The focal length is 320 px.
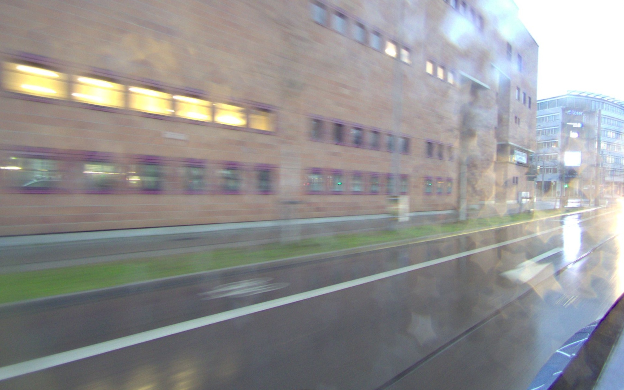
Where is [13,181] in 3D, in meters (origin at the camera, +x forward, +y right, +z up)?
(7.05, -6.44, 0.21)

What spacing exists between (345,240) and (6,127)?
8279 millimetres

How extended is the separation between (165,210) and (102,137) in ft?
7.75

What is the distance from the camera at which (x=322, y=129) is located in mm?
12897

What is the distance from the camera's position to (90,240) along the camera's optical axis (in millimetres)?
7887

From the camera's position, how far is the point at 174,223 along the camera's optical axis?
9269mm

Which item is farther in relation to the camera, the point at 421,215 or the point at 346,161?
the point at 421,215

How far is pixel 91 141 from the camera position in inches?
313

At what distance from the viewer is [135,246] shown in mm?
8460

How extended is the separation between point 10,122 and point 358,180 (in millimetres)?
11570

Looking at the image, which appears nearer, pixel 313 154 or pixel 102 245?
pixel 102 245

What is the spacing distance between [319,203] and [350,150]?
2741 millimetres

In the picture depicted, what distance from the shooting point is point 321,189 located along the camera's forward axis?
42.2ft

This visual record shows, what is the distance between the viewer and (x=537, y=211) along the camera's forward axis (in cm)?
2331

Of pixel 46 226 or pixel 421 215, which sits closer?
pixel 46 226

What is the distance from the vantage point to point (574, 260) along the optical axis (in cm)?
725

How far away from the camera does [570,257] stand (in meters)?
7.62

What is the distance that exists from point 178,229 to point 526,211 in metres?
22.1

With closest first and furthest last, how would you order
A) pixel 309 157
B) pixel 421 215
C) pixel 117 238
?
pixel 117 238
pixel 309 157
pixel 421 215

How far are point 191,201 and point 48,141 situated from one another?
3.58 meters

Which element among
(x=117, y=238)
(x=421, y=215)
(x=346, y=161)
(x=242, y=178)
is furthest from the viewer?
(x=421, y=215)

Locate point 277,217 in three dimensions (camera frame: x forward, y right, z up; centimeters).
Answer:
(1153, -110, -90)

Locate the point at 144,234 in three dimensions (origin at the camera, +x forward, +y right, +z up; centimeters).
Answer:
(877, -444, -113)
